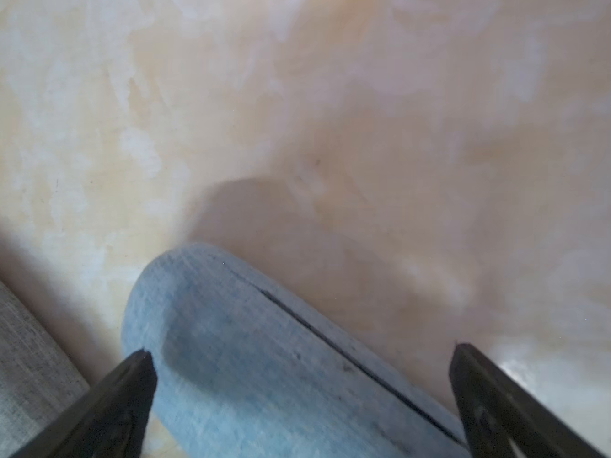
**Question:** Should the end effector go left or right so it's aligned with the blue case at (x=255, y=355)?
**Answer:** Left for the blue case at (x=255, y=355).

